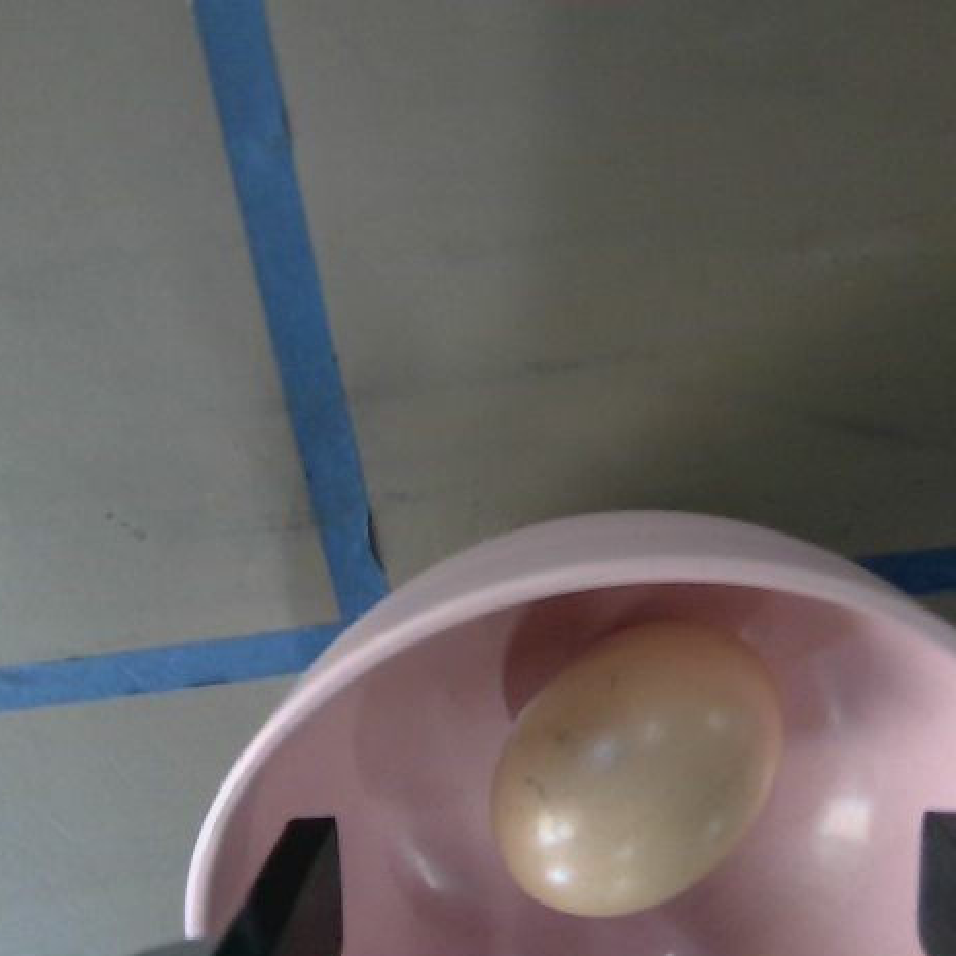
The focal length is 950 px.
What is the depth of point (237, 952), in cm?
11.1
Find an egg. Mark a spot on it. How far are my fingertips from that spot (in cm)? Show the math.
Where the fingertips would meet: pixel (623, 838), depth ≈ 16.0 cm
Egg: pixel (638, 761), depth ≈ 16.5 cm
Ahead = object depth - fingertip depth = 16.5 - 16.0 = 0.5 cm
Right of the fingertips ≈ 0.3 cm
Down from the fingertips ≈ -1.2 cm
Total distance = sqrt(ahead^2 + right^2 + down^2) = sqrt(0.5^2 + 0.3^2 + (-1.2)^2) = 1.3 cm
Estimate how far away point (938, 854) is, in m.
0.14
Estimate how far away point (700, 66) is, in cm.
14.4
